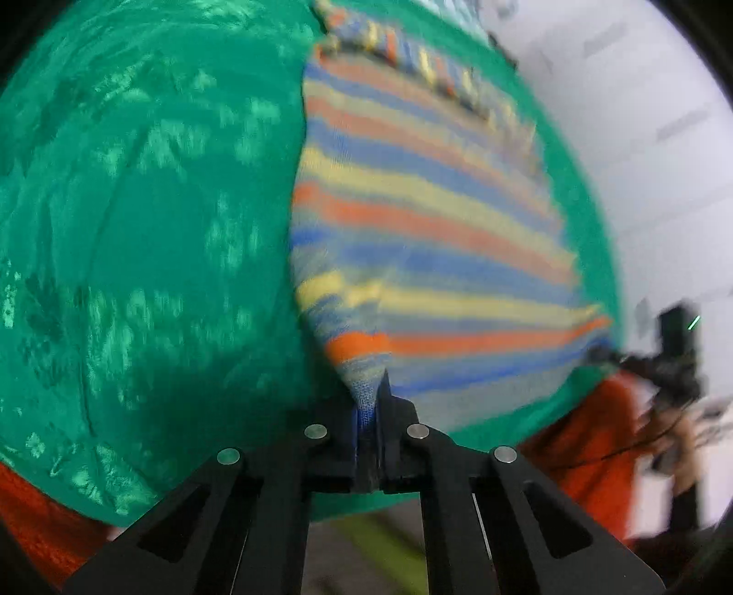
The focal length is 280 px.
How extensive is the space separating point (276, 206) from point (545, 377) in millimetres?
270

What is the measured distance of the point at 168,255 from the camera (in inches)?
4.00

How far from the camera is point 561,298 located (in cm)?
26.8

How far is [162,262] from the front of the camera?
0.100 m

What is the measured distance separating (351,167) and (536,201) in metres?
0.267

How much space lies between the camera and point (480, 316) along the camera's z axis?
0.621 feet

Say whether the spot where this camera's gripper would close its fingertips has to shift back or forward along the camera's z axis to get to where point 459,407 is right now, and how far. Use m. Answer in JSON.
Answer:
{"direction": "forward", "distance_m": 0.040}

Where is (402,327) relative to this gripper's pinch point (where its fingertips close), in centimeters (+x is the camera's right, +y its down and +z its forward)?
(2.2, -2.1, 2.3)

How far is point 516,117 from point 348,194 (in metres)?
0.447

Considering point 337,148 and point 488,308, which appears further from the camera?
point 488,308

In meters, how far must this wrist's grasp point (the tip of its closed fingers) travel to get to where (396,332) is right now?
0.034

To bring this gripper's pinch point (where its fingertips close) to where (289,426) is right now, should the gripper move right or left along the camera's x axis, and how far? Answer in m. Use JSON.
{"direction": "left", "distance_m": 0.032}

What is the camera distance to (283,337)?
0.121 meters

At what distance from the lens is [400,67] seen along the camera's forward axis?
0.232 metres

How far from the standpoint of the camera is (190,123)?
116mm

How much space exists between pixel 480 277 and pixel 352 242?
0.104 m

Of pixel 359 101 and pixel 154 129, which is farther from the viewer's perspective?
pixel 359 101

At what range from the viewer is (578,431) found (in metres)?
0.273

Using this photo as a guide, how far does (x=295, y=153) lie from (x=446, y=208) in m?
0.112

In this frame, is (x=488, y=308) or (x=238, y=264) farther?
(x=488, y=308)

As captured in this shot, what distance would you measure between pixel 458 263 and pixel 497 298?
0.159 feet

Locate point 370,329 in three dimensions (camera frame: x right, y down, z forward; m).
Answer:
(0.004, 0.013, 0.141)

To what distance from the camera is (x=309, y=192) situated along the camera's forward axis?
141mm

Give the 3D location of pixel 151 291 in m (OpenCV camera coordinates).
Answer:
(-0.089, -0.005, 0.095)

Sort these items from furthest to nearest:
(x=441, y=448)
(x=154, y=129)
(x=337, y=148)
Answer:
(x=337, y=148)
(x=154, y=129)
(x=441, y=448)

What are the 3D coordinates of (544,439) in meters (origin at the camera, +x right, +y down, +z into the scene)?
(0.268, 0.201, 0.318)

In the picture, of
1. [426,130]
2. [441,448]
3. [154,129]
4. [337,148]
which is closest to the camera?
[441,448]
